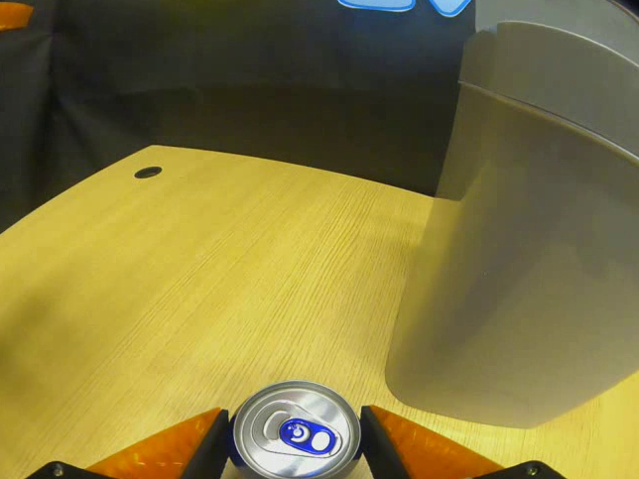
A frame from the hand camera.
**Does the camera see the pop can located at (x=295, y=436) from a shorter distance than the wooden desktop located at (x=132, y=310)? True or false?**
true

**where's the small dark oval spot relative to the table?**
It's on the table top, near the far left corner.

**Which would the camera see as farther away: point (x=398, y=79) or the pale grey garbage bin located at (x=549, y=291)?**
point (x=398, y=79)

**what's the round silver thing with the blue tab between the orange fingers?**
It's a drink can, seen from the top.

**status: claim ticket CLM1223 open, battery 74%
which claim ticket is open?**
The open claim ticket is CLM1223.

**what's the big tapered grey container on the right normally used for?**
holding rubbish

